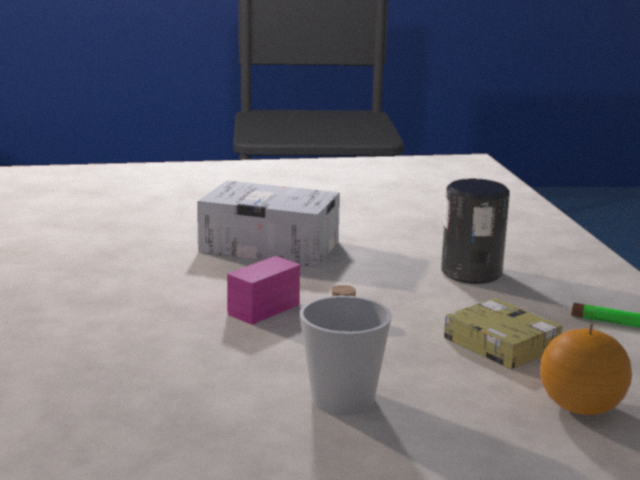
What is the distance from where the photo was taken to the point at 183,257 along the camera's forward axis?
1.221m

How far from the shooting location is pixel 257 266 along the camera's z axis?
3.496 feet

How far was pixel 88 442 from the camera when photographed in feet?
2.669

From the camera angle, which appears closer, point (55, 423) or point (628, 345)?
point (55, 423)

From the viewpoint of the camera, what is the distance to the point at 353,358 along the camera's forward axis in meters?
0.837

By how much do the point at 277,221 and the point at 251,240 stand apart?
0.044 meters

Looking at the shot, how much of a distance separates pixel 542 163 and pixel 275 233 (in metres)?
2.754

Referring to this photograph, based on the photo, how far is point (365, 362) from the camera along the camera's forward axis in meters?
0.843

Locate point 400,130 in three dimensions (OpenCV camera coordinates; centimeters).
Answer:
(30.2, -41.1, 370.5)

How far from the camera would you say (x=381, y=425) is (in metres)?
0.849

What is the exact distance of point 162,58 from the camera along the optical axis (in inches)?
140.10

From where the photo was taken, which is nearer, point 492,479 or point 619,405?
point 492,479

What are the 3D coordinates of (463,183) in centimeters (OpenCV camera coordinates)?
(16.9, -6.6, 116.1)

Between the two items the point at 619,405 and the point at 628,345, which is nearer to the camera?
the point at 619,405

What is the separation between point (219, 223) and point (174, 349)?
0.271m

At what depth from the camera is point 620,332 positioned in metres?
1.039

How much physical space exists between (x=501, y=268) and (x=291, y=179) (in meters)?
0.485
